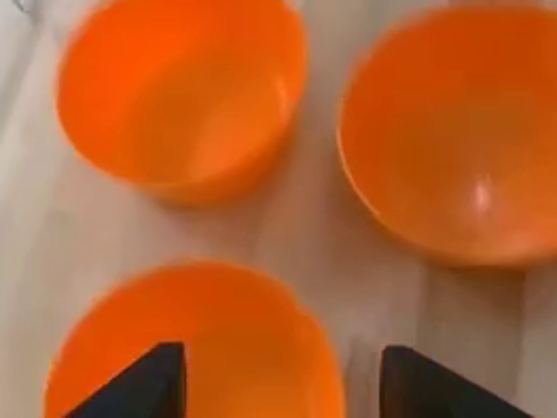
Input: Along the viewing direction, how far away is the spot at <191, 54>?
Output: 36.4 cm.
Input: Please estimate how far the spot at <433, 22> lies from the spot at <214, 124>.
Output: 11.2 cm.
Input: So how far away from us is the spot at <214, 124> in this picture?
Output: 34.6 cm.
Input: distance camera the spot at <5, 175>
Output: 35.4 cm.
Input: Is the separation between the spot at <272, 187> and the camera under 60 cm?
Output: Yep.
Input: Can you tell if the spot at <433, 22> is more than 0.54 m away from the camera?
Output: Nope.
